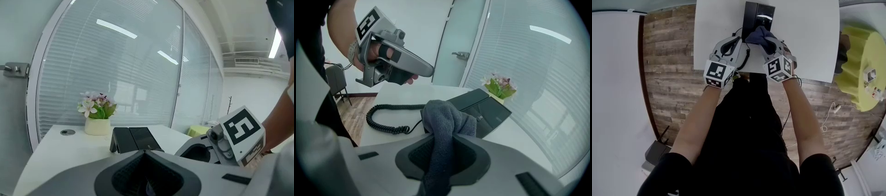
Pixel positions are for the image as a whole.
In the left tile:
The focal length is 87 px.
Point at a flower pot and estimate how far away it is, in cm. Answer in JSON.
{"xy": [95, 125], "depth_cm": 35.4}
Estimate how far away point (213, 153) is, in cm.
13.3
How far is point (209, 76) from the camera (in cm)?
145.7
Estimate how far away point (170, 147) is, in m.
0.362
